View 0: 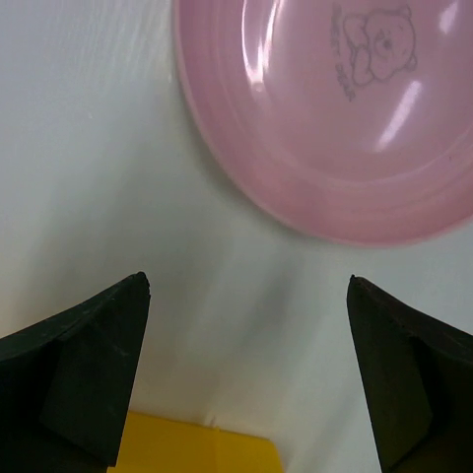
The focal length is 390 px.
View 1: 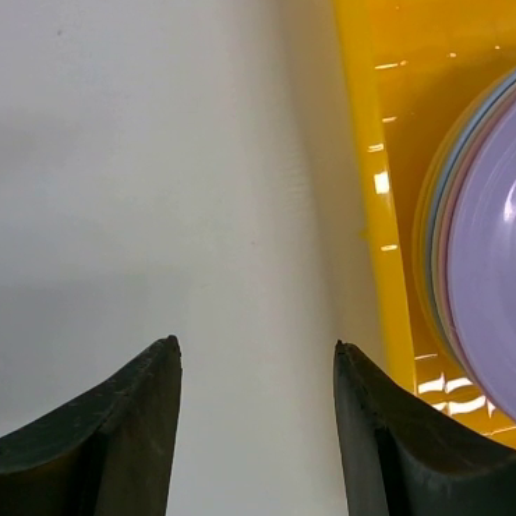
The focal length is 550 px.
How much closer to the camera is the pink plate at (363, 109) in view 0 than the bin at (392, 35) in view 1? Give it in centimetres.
8 cm
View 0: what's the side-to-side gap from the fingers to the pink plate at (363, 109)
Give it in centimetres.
Right by 6 cm
